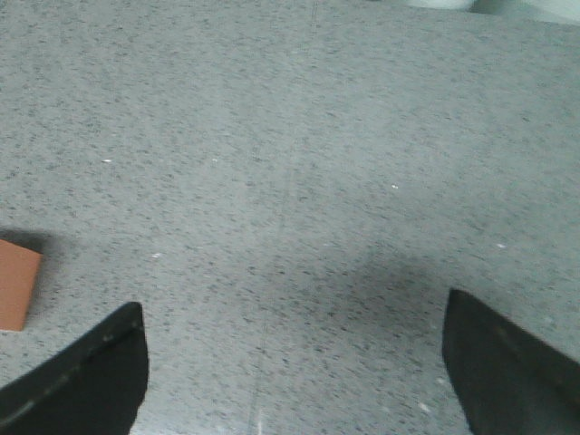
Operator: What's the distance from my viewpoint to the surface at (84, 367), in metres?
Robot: 0.084 m
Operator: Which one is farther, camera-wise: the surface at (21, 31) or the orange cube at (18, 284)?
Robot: The surface at (21, 31)
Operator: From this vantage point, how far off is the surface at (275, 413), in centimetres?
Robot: 32.2 cm
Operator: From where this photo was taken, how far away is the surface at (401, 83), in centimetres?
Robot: 41.4 cm
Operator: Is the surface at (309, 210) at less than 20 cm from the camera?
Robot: Nope
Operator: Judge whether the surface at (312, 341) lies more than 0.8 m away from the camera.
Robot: Nope
